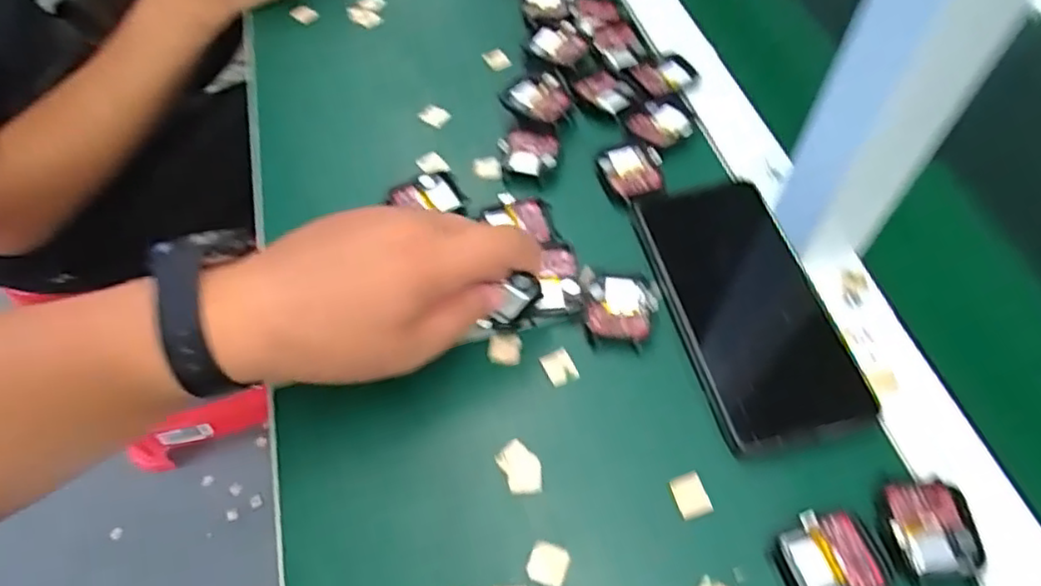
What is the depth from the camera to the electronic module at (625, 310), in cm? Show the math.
Opposite edges: (585, 307), (658, 307)
Actual span across the line of sight ≈ 4.1 cm
Span in the image = 658 - 585 = 73 px
Focal length ≈ 660 px
Depth = focal length · actual span / span in the image = 660 · 4.1 / 73 = 37.1 cm
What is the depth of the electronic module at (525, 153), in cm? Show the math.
Opposite edges: (497, 146), (560, 146)
Actual span across the line of sight ≈ 4.1 cm
Span in the image = 560 - 497 = 63 px
Depth = focal length · actual span / span in the image = 660 · 4.1 / 63 = 43.0 cm
